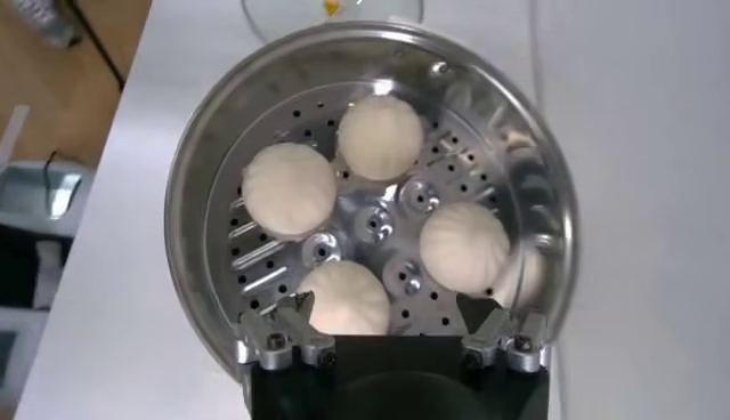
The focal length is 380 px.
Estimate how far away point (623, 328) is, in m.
0.49
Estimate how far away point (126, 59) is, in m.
1.33
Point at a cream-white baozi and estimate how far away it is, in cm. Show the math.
Position in the image: (290, 182)
Opposite edges: (253, 160), (327, 220)
Size in pixels = √((327 - 253)² + (220 - 160)²) = 95 px
Actual size ≈ 7.5 cm
Depth = focal length × actual size / size in pixels = 380 × 7.5 / 95 = 30.0 cm
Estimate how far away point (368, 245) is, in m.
0.33
